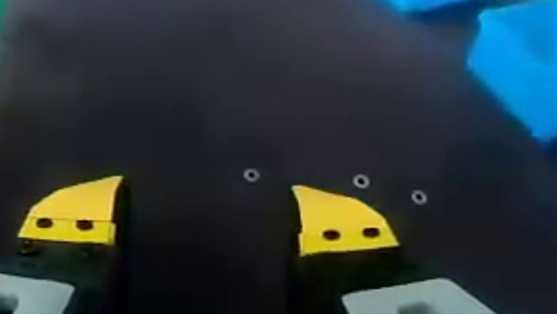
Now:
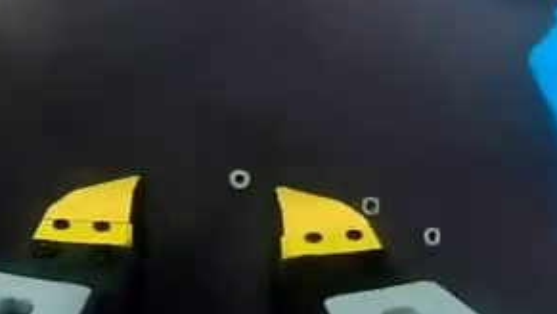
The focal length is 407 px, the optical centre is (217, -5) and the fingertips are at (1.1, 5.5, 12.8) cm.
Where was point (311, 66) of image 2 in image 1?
[285, 92]
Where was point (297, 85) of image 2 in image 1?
[278, 106]
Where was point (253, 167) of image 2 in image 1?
[258, 166]
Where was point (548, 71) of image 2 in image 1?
[483, 66]
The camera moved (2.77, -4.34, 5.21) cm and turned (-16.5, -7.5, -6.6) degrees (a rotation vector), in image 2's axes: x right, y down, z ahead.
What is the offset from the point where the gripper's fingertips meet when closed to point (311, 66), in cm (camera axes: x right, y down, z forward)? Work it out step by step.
Match in image 1: (285, 92)
Lens distortion: small
Corrected for the turn = (285, 92) rotated by (16.5, 7.5, 6.6) degrees = (334, -16)
Shift in y = -16 − 66 = -82 px
Pixels from centre = -16 − (-5) = -11 px
Depth = (focal length × move down − pixels from centre × move ahead) / shift = (407 × (-4.34) − (-11) × 5.21) / (-82) = (-1766.38 − (-57.31)) / (-82) = -1709.07 / (-82) = 20.8 cm
Right of the camera ≈ 5.0 cm
Down from the camera ≈ 3.7 cm
From the fingertips = (right, down, depth) − fingertips = (5.0, 3.7, 20.8) − (1.1, 5.5, 12.8) = (3.9, -1.8, 8.0) cm
Between the fingers? no
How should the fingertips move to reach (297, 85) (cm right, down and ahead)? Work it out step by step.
Match in image 1: (278, 106)
Lens distortion: small
Corrected for the turn = (278, 106) rotated by (16.5, 7.5, 6.6) degrees = (324, -3)
Shift in y = -3 − 85 = -88 px
Pixels from centre = -3 − (-5) = 2 px
Depth = (focal length × move down − pixels from centre × move ahead) / shift = (407 × (-4.34) − 2 × 5.21) / (-88) = (-1766.38 − 10.42) / (-88) = -1776.8 / (-88) = 20.2 cm
Right of the camera ≈ 4.1 cm
Down from the camera ≈ 4.6 cm
From the fingertips = (right, down, depth) − fingertips = (4.1, 4.6, 20.2) − (1.1, 5.5, 12.8) = (3.0, -0.9, 7.4) cm
Between the fingers? no
